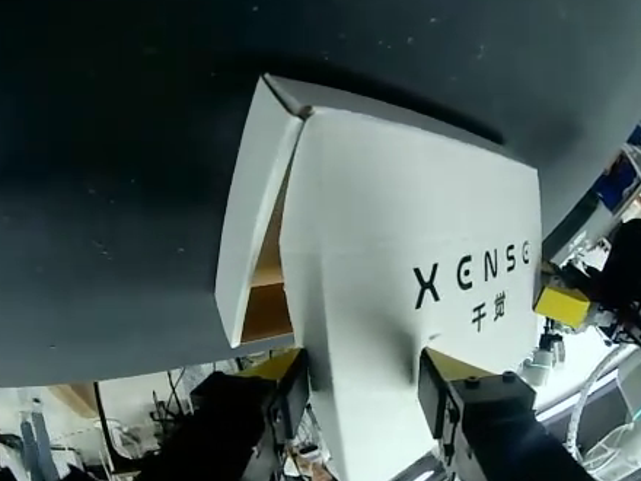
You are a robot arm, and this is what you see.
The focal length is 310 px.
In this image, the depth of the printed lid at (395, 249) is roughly 104 mm.
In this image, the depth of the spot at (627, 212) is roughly 2340 mm.
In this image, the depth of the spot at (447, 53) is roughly 123 mm.
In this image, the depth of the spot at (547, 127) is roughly 211 mm.
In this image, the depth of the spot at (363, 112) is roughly 96 mm.
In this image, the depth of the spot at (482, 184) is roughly 135 mm.
